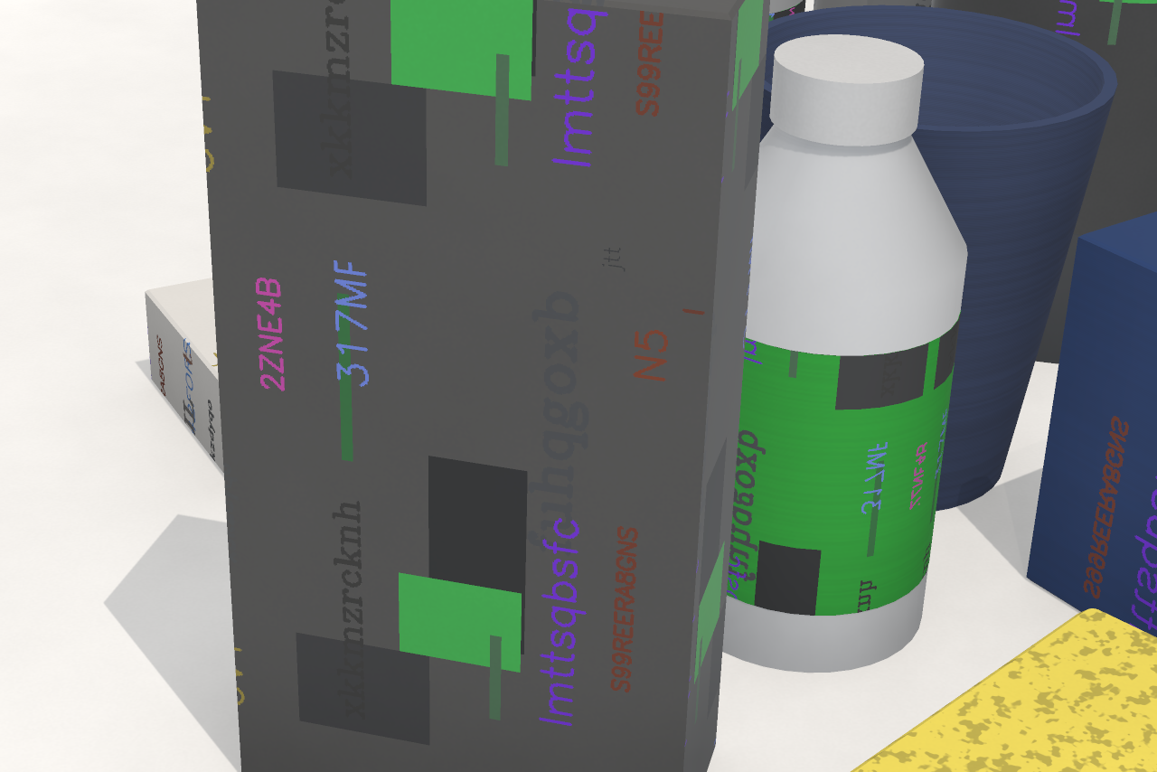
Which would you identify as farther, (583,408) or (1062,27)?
(1062,27)

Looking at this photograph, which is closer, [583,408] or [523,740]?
[583,408]

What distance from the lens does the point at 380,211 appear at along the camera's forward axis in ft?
1.158

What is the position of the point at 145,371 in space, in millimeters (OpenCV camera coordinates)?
(-118, -4, 572)

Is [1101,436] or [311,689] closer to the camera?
[311,689]

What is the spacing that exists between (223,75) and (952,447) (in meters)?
0.228

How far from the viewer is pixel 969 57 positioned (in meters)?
0.532

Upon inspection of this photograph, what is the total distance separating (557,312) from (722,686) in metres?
0.129

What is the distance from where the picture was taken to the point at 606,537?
0.371 m

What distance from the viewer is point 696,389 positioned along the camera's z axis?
35.3 centimetres

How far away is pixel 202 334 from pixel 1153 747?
25.9cm

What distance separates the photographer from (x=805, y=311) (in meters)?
0.417

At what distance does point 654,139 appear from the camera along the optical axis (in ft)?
1.097

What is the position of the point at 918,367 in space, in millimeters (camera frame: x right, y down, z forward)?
(70, -4, 427)

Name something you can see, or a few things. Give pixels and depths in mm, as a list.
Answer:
- bottle [841,364]: 421 mm

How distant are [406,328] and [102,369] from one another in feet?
0.765

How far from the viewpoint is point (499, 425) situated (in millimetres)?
366

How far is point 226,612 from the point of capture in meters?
0.470
